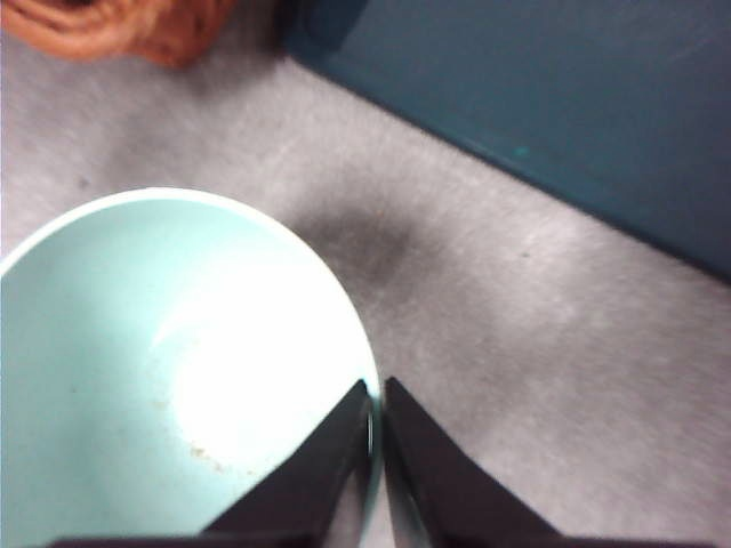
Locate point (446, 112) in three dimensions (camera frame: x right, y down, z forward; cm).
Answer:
(2.9, -6.5, 20.7)

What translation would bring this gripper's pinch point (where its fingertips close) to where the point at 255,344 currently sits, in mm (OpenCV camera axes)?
(-42, -5, 55)

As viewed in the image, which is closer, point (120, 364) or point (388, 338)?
point (120, 364)

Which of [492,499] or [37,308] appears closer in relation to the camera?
[492,499]

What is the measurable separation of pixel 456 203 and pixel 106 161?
0.159 metres

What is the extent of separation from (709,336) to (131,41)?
223mm

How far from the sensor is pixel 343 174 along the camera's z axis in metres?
0.214

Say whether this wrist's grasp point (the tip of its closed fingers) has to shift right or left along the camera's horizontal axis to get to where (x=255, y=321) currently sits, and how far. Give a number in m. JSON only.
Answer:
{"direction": "left", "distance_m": 0.042}

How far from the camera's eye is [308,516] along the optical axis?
0.070 metres

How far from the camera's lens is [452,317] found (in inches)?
7.66

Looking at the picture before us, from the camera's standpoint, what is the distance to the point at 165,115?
23.5 centimetres

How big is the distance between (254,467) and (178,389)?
38 mm

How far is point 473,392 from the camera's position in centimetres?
18.8

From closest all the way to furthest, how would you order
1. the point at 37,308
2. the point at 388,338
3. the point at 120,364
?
the point at 37,308 → the point at 120,364 → the point at 388,338

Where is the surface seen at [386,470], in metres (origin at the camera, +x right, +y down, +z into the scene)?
(0.003, 0.045, 0.117)

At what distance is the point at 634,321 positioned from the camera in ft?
0.602

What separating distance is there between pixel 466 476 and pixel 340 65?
187 mm

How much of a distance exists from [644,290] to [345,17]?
16.6 centimetres

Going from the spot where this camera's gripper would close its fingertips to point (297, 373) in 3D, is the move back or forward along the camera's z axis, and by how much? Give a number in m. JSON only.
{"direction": "forward", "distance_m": 0.053}

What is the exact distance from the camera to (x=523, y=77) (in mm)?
205

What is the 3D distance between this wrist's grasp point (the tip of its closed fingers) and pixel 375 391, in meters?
0.011

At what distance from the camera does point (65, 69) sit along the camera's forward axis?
251mm

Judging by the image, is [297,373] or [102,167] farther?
[102,167]

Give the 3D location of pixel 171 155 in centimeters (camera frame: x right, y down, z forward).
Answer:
(-9.0, -5.2, 23.0)

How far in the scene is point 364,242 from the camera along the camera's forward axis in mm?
207

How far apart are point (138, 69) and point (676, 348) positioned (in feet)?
0.840

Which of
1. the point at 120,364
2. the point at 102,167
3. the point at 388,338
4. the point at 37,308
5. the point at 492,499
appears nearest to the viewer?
the point at 492,499
